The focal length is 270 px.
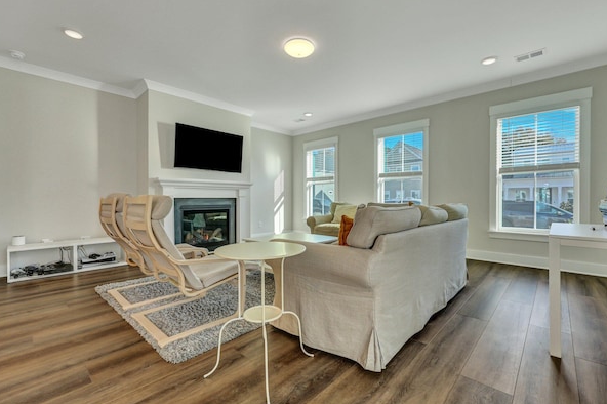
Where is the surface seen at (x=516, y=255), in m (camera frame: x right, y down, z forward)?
(3.02, 0.76, 3.85)

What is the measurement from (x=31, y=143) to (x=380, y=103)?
516 centimetres

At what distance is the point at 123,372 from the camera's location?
1582 millimetres

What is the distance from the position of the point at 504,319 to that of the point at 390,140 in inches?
146

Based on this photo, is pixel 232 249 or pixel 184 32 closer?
pixel 232 249

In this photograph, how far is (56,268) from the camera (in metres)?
3.59

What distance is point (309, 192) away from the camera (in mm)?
6622

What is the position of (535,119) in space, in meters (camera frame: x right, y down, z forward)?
(3.19, -1.14, 3.70)

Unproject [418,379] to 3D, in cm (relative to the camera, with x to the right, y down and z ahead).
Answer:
(63, 97, 149)

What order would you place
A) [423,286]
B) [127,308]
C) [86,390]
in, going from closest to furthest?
[86,390], [423,286], [127,308]

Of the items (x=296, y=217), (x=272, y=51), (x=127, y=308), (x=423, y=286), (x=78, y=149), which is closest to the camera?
(x=423, y=286)

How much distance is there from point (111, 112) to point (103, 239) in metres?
1.90

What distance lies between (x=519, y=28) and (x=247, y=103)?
376 centimetres

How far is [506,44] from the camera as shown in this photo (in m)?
2.95

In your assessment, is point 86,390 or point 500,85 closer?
point 86,390

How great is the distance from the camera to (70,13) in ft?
8.10

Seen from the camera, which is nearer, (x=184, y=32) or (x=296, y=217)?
(x=184, y=32)

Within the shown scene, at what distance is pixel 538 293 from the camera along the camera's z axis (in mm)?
2700

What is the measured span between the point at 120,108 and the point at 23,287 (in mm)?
2672

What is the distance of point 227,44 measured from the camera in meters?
2.96

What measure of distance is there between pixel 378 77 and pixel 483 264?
307 cm

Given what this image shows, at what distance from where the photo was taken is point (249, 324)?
2156mm

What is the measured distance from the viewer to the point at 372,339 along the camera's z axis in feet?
5.08
